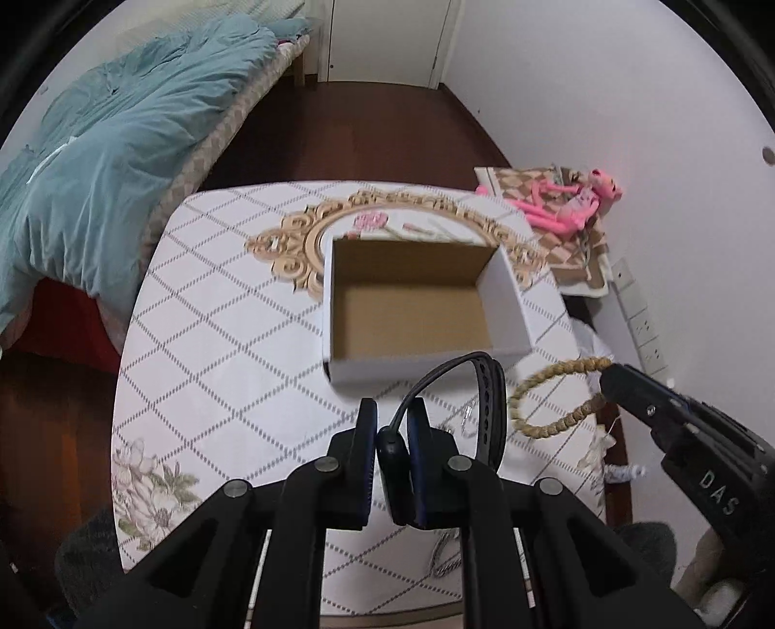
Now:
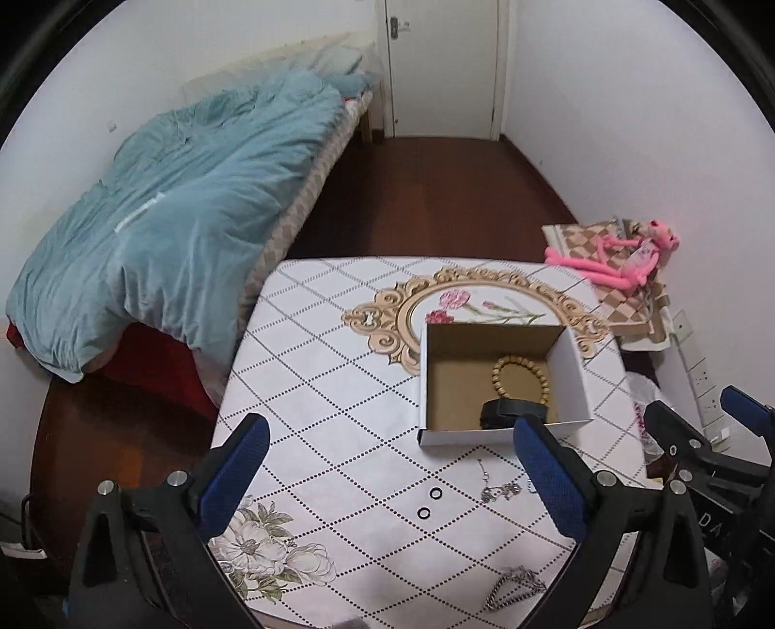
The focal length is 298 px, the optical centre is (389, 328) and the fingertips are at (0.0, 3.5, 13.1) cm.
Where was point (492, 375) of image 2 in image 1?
[413, 302]
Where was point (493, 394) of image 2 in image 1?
[414, 322]
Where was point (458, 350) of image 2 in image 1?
[371, 271]
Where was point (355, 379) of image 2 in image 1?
[256, 310]
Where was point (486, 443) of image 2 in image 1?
[409, 378]
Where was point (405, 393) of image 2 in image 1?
[311, 322]
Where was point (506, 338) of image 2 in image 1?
[427, 259]
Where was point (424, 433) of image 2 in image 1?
[330, 366]
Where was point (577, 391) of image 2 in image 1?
[514, 320]
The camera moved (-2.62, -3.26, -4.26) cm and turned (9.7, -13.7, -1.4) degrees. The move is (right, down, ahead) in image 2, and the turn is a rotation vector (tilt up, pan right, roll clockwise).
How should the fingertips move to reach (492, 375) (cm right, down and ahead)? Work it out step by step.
Match in image 1: (413, 302)
Lens distortion: too large to triangulate
Depth ~ 35.1 cm
Right of the camera ~ 12.8 cm
Down from the camera ~ 5.8 cm
Offset = (right, down, depth) - fingertips = (12.8, 5.8, 35.1) - (0.0, 3.5, 13.1) = (12.8, 2.3, 22.0) cm
Between the fingers? no
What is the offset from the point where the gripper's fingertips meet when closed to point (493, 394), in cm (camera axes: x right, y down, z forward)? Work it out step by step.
Match in image 1: (414, 322)
Lens distortion: too large to triangulate
Depth ~ 33.9 cm
Right of the camera ~ 12.5 cm
Down from the camera ~ 8.0 cm
Offset = (right, down, depth) - fingertips = (12.5, 8.0, 33.9) - (0.0, 3.5, 13.1) = (12.5, 4.5, 20.8) cm
Between the fingers? no
